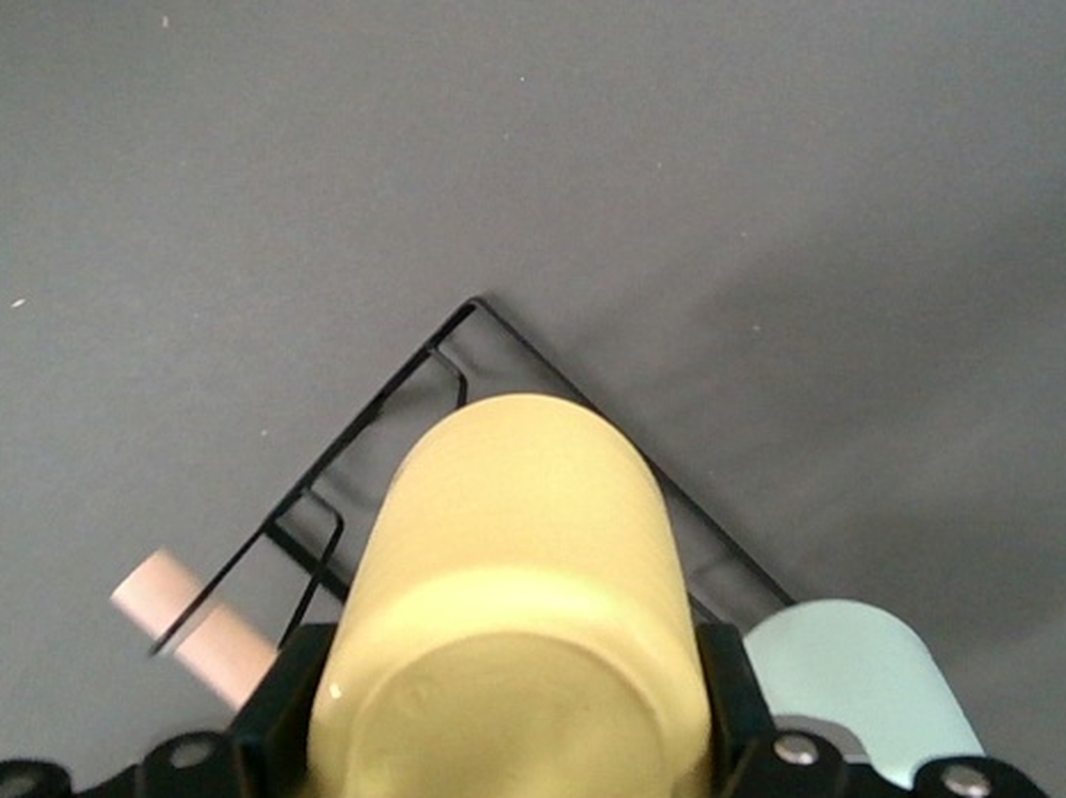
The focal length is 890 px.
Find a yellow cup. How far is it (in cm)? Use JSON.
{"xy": [508, 744], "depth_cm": 13.1}
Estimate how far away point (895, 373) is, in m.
0.35
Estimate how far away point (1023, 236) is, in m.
0.34
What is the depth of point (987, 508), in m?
0.36
